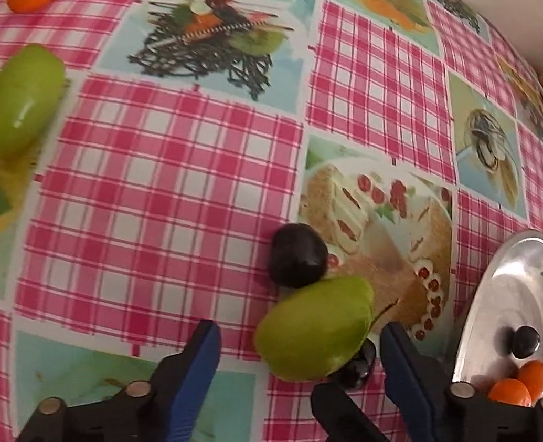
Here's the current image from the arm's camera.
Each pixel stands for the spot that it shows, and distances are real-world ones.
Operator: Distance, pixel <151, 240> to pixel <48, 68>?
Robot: The distance separating pixel <151, 240> and pixel <48, 68> is roughly 3.7 inches.
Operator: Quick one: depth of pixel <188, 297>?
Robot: The distance from the camera to pixel <188, 297> comes out to 5.3 inches.
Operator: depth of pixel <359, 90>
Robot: The distance between the lens and pixel <359, 90> is 7.6 inches.
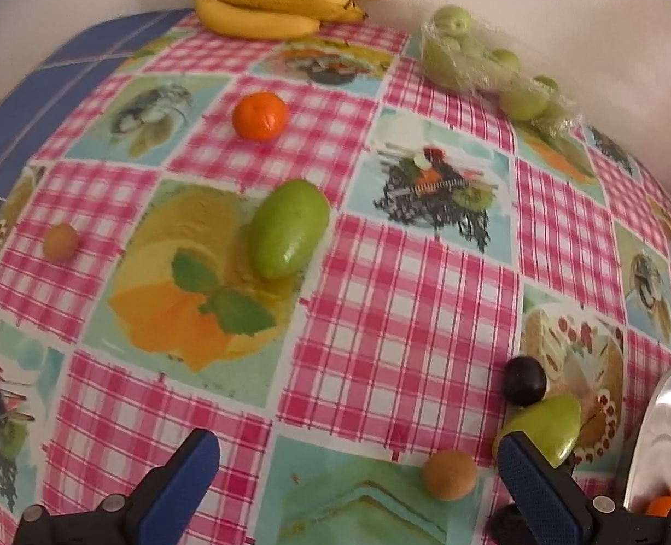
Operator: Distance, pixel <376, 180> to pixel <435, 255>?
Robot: The distance separating pixel <376, 180> and pixel <435, 255> is roughly 2.5 inches.
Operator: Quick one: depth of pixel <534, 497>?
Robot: The distance from the camera to pixel <534, 497> comes out to 2.5 inches.
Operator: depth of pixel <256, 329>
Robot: The distance between the lens and pixel <256, 329> is 6.4 inches.
